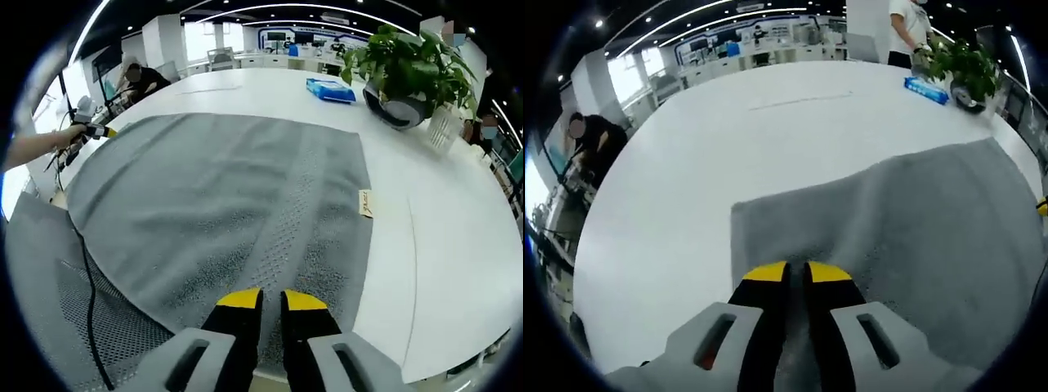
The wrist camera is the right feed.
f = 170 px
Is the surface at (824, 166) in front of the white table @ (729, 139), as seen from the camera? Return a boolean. True
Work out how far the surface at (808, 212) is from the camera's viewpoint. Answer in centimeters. Approximately 15.3 cm
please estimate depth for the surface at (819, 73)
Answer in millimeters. Approximately 519 mm
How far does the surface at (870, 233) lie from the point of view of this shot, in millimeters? Approximately 129 mm
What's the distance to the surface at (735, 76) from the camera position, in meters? Approximately 0.635 m
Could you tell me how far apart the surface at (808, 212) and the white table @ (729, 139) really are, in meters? Approximately 0.183 m
